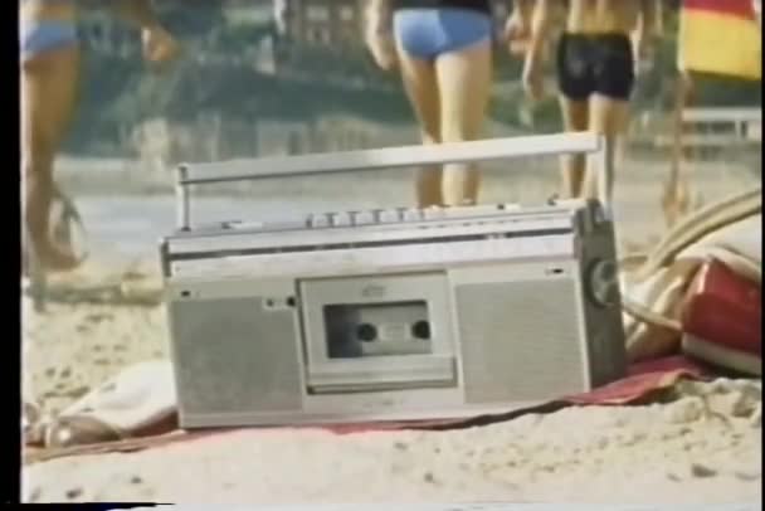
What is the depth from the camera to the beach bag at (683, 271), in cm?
443.5
